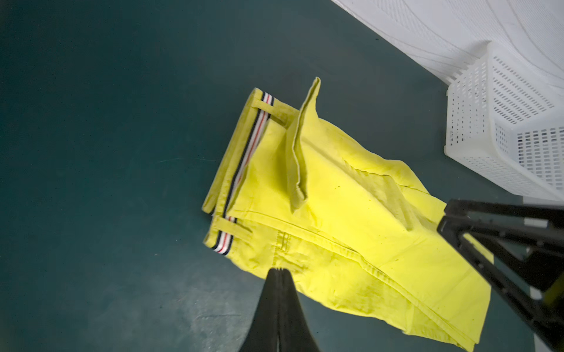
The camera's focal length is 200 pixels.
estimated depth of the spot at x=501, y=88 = 48.2 centimeters
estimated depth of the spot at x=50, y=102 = 23.3 centimeters
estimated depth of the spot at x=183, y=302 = 24.1 centimeters
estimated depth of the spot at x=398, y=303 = 30.7 centimeters
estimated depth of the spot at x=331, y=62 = 39.5 centimeters
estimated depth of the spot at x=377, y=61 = 44.2 centimeters
